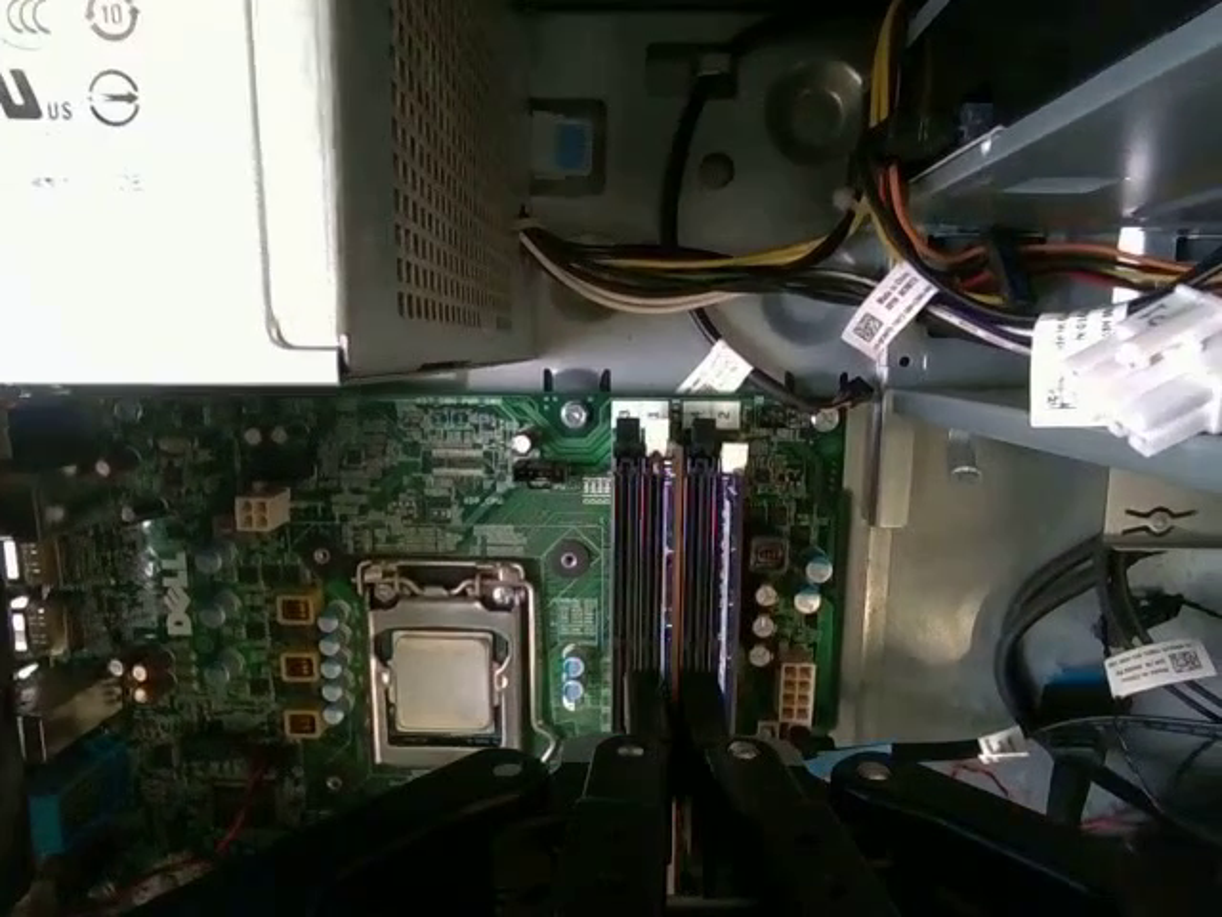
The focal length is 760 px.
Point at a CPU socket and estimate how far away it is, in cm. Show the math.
Location: (451, 621)
Opposite edges: (371, 667), (535, 651)
Span in the image = √((535 - 371)² + (667 - 651)²) = 165 px
Actual span ≈ 4.9 cm
Depth = focal length · actual span / span in the image = 760 · 4.9 / 165 = 22.6 cm
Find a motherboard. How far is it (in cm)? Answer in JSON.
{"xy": [287, 602], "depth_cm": 22.4}
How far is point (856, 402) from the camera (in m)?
0.21
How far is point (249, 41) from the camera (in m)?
0.07
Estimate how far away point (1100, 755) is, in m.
0.21
